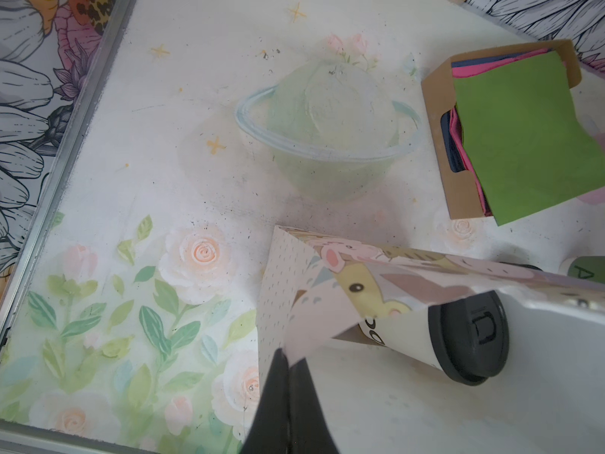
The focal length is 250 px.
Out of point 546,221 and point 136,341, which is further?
point 546,221

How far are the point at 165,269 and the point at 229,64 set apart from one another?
271 millimetres

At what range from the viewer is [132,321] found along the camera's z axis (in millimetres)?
310

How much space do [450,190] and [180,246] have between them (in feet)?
1.276

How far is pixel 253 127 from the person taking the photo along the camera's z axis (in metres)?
0.344

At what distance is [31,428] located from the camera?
28.7 centimetres

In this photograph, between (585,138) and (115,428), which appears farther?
(585,138)

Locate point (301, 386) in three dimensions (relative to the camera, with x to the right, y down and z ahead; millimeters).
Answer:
(0, 43, 75)

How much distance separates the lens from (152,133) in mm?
318

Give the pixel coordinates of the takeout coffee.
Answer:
(447,341)

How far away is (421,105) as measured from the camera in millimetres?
396

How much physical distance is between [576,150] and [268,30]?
0.468 metres

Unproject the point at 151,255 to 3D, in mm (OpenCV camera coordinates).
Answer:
(-193, 34, 315)

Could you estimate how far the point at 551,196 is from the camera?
1.195 ft

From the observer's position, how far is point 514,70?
374 mm

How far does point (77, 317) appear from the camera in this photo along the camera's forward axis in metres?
0.298

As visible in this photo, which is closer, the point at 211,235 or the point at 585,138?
the point at 211,235

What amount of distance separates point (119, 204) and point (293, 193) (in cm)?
22.3
